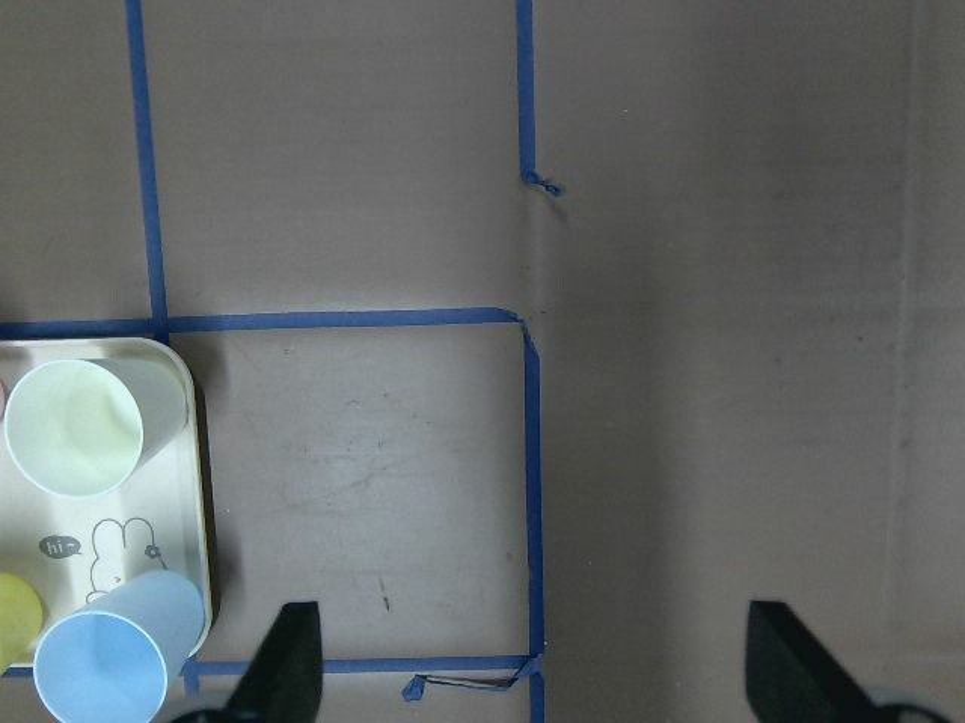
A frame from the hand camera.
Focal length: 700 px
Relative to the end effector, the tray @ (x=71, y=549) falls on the left.
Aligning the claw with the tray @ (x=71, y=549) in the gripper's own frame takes 29.8 cm left and 10.4 cm down.
